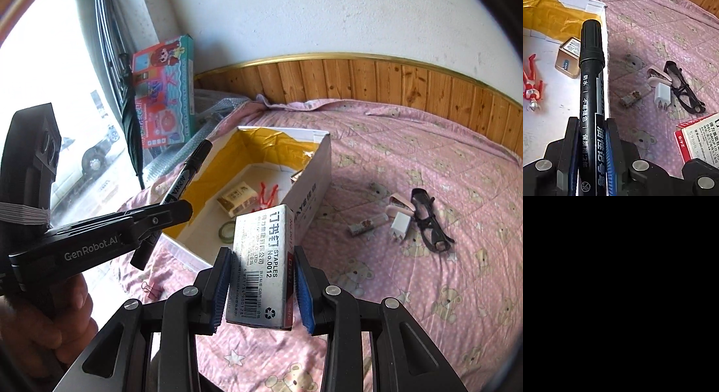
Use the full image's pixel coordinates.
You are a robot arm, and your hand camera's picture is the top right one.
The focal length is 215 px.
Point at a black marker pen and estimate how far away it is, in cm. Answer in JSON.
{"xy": [591, 111], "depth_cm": 11.2}
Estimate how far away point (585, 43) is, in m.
0.135
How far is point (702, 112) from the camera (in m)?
0.423
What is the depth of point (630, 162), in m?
0.083
